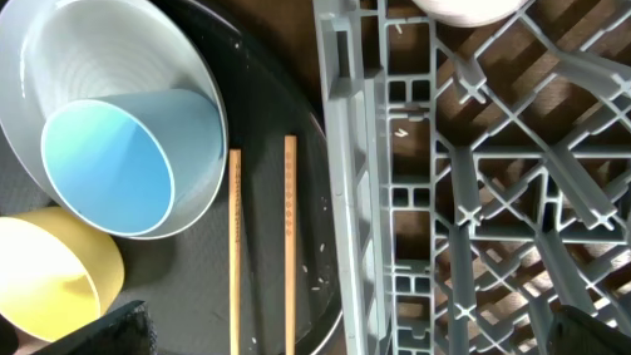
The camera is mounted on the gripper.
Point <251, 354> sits 0.372 m from the camera.
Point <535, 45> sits 0.214 m from the camera.
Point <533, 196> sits 0.240 m from the camera.
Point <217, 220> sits 0.326 m from the camera.
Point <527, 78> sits 0.221 m from the camera.
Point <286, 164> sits 0.280 m from the camera.
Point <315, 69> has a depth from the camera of 0.262 m.
